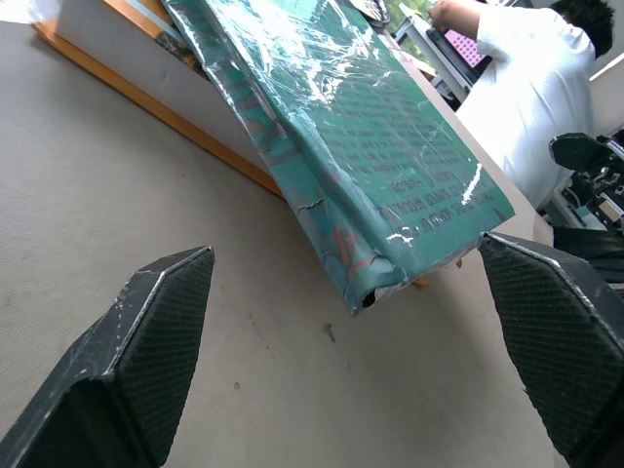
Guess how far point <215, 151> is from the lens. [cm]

22.3 centimeters

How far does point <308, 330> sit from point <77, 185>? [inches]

4.7 inches

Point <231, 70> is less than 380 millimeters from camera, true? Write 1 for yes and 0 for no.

1

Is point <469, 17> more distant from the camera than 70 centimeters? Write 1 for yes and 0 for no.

1

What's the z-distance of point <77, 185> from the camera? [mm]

160 millimeters

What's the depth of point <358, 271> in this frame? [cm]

13.0 centimeters

